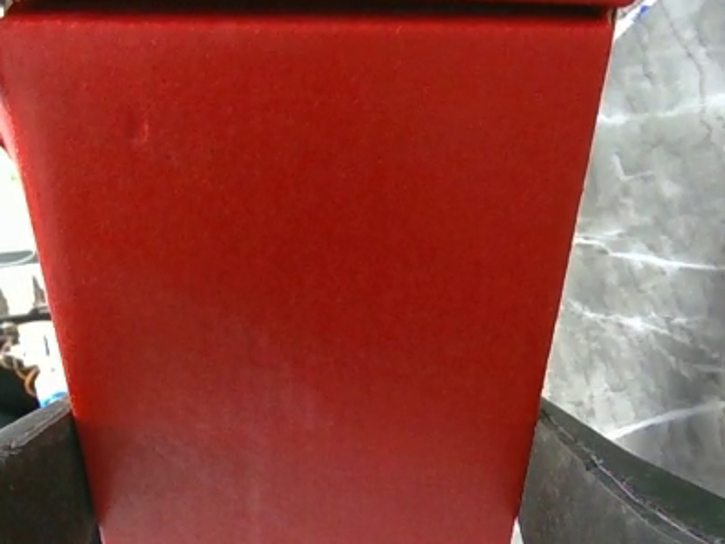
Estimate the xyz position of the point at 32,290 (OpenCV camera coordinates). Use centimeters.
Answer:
(-113.7, 6.3, 242.6)

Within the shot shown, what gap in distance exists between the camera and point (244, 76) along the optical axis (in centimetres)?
9.8

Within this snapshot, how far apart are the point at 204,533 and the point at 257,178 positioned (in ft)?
0.23

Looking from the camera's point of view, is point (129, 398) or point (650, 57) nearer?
point (129, 398)

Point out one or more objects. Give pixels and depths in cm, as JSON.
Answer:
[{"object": "box", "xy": [302, 248], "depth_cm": 10.9}]

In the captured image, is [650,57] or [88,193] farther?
[650,57]

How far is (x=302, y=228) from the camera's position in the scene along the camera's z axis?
10.8cm

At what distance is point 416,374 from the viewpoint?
12.0 cm

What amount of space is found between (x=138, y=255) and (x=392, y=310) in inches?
1.58

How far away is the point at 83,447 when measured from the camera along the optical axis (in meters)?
0.13

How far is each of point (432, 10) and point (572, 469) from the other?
0.07 meters

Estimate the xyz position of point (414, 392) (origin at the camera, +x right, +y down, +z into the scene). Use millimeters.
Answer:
(9, 20, 121)

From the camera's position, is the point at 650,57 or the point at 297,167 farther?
the point at 650,57

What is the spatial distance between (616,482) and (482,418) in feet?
0.11

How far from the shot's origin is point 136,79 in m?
0.10

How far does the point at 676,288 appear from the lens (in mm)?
147

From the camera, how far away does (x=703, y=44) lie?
13.7 cm

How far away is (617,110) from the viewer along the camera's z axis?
158mm
